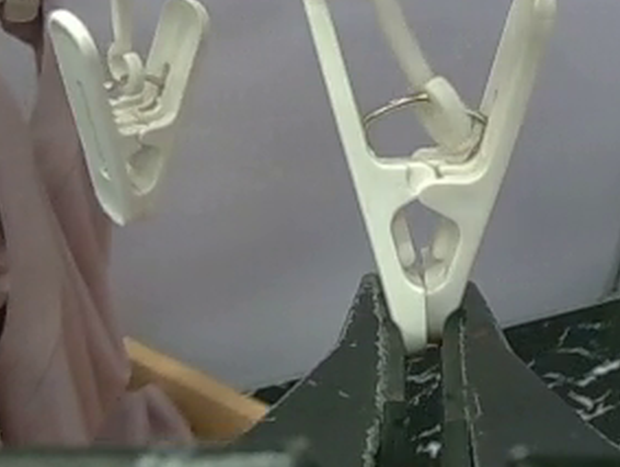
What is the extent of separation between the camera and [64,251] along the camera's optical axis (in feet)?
1.387

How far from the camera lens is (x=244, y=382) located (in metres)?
0.769

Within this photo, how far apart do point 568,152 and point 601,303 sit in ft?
0.549

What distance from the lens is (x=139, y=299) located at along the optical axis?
0.693m

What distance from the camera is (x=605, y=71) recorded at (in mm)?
742

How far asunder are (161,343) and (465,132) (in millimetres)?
627

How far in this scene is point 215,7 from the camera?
0.594 metres

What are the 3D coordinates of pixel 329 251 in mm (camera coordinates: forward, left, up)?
(731, -18, -14)

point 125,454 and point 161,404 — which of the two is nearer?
point 125,454

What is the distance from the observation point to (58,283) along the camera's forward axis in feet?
1.355

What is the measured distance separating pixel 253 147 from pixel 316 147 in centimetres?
5.1

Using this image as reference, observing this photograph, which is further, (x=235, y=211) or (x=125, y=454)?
(x=235, y=211)

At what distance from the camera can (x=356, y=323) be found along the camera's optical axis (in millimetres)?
121

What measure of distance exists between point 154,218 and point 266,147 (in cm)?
9.8

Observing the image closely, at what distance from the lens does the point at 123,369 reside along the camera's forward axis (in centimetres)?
49.4

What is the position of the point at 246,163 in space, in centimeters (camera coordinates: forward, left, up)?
(66.5, 4.7, 5.4)

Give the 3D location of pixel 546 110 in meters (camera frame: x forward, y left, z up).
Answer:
(0.742, -0.211, 0.109)

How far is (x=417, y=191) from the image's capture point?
11.2 cm

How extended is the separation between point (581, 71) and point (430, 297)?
665 millimetres

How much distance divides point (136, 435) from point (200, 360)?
130mm
